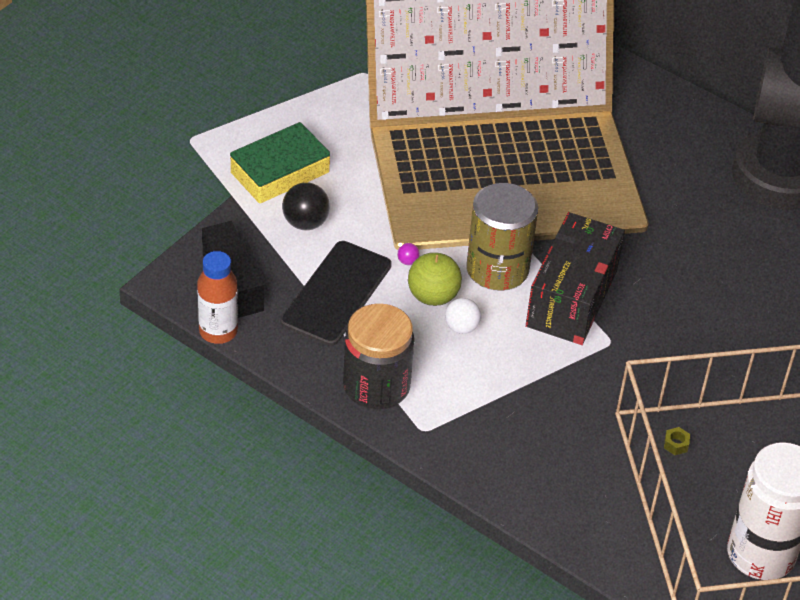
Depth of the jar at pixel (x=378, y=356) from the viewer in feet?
6.9 feet
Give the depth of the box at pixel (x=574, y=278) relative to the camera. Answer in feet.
7.3 feet
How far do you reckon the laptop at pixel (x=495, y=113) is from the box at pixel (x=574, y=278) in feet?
1.1 feet
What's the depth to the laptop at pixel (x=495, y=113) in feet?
8.1 feet
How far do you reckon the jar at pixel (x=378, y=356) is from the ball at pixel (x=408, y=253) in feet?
0.8 feet
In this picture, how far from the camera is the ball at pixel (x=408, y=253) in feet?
7.5 feet
